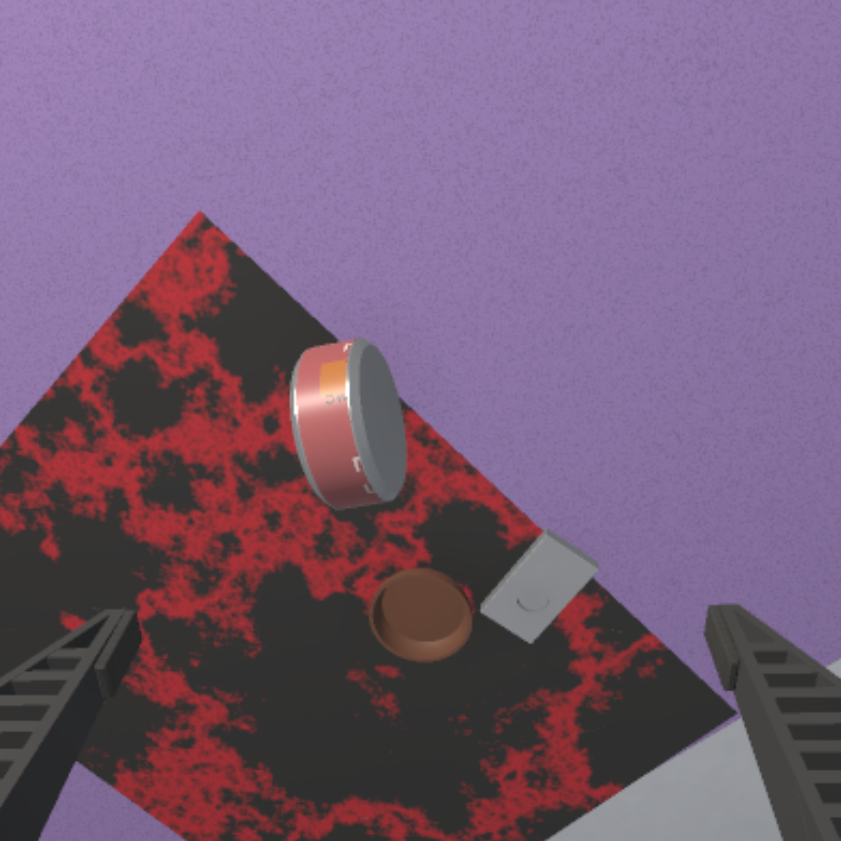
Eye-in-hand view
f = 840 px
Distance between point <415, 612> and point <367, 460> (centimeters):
16.2
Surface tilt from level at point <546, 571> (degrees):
0
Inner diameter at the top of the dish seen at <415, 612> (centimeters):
5.9
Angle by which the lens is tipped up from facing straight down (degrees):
24
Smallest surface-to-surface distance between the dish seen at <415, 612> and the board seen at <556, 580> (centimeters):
0.5
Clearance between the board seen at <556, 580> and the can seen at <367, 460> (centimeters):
9.4
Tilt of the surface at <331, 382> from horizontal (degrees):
49
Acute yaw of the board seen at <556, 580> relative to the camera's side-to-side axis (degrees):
56
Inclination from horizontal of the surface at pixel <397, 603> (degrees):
0
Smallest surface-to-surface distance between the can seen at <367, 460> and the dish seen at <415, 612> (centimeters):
7.1
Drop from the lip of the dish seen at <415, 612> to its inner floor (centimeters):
1.2
